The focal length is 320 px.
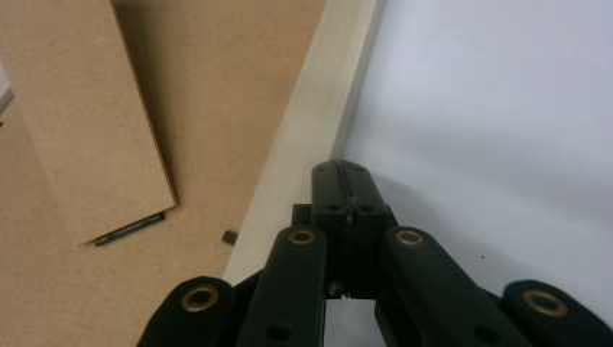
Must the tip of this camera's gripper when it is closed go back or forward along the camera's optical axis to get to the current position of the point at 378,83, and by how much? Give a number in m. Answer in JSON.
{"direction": "forward", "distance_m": 0.029}

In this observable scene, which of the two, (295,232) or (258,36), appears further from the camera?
(258,36)

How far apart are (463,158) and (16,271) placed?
213 mm

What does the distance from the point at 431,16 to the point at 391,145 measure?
0.075 m

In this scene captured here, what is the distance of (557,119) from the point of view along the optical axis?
0.391 feet

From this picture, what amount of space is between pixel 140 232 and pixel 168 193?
21 mm

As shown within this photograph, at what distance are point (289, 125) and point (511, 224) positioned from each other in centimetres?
9.3

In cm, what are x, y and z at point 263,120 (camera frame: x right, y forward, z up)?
(-2.0, 15.1, 2.5)

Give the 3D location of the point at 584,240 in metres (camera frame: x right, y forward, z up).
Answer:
(0.090, 0.101, -0.022)

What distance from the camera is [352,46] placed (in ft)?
0.468

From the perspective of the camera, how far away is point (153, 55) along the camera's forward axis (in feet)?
0.620

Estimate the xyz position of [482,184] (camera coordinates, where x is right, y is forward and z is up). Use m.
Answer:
(0.064, 0.114, -0.004)

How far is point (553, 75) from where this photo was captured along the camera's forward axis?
127 mm

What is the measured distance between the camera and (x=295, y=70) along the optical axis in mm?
162

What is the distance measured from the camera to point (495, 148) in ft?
0.391

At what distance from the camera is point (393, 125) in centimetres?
13.2

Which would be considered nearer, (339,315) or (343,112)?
(339,315)

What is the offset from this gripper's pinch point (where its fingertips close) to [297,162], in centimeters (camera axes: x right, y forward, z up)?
(-1.2, 1.3, 1.1)

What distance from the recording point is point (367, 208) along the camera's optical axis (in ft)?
0.253

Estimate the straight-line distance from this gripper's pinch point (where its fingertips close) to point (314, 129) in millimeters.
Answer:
32

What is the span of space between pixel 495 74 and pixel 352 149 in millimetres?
69

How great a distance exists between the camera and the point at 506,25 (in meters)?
0.142

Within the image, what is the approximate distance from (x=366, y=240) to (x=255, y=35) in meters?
0.144

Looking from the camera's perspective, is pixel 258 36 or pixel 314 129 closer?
pixel 314 129

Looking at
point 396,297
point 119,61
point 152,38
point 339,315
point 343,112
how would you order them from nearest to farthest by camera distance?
1. point 396,297
2. point 339,315
3. point 343,112
4. point 119,61
5. point 152,38

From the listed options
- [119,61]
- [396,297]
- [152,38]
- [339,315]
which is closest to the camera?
[396,297]

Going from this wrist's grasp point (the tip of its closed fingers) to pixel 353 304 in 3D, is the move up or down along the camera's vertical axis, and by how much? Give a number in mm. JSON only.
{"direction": "down", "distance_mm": 37}
